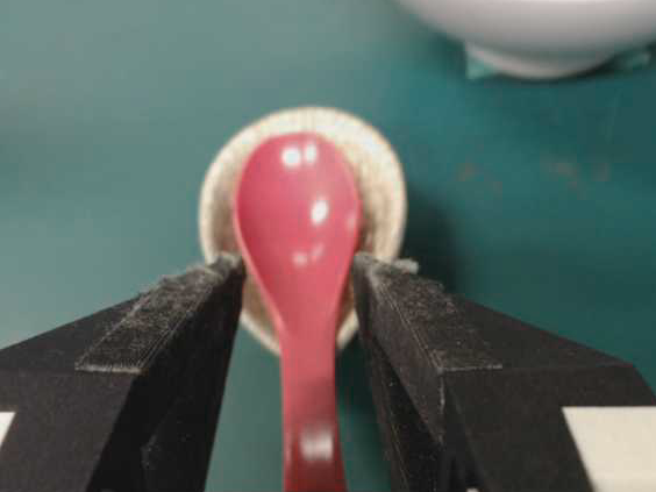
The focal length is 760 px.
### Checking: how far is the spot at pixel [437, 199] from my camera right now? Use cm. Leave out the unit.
25.6

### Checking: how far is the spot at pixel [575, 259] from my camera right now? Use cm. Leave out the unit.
23.6

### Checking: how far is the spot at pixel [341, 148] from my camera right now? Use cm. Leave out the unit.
23.9

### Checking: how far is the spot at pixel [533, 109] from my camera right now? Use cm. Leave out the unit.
27.5

